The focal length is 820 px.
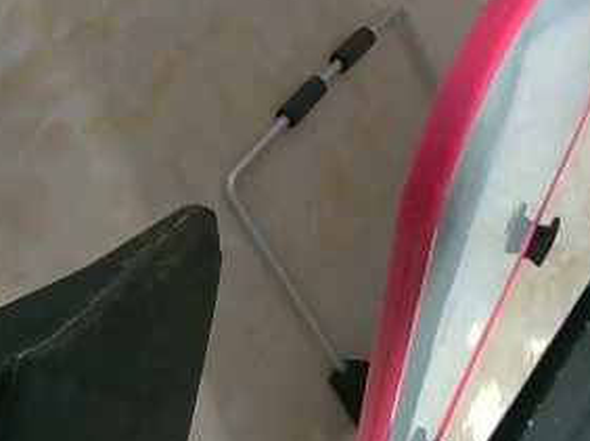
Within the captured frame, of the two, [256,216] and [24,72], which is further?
[256,216]

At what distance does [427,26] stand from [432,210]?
328 mm

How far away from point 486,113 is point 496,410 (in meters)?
0.364

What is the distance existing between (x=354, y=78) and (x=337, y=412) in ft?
0.491

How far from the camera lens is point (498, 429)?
1.550 feet

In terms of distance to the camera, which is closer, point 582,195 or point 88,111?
point 88,111

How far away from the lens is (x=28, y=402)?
9.0 cm

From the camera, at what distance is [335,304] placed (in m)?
0.365

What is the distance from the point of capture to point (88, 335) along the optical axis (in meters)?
0.103

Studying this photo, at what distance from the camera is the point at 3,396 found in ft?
0.281

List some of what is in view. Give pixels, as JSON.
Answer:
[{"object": "wire stand", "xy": [279, 262]}]

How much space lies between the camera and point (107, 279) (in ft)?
0.386

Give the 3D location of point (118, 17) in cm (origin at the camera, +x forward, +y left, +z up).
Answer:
(28.7, 6.1, 7.1)

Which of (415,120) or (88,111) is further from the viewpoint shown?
(415,120)

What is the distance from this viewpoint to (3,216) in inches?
10.14

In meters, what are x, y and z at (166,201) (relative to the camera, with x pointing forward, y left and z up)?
(0.301, 0.045, 0.007)

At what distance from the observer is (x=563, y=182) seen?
21.15 inches
